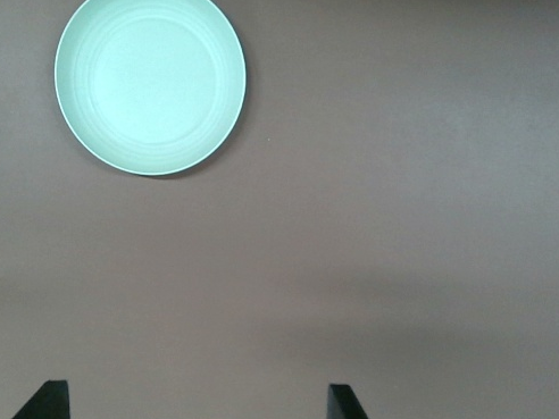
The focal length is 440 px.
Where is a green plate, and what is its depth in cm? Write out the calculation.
Pixel: (151, 66)
Edges: (55, 76), (244, 76)
Size in the image = 244 - 55 = 189 px
True size ≈ 22.7 cm
Depth = focal length × true size / size in the image = 440 × 22.7 / 189 = 52.8 cm
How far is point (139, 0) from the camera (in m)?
0.519
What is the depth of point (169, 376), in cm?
59.6
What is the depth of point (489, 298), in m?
0.577
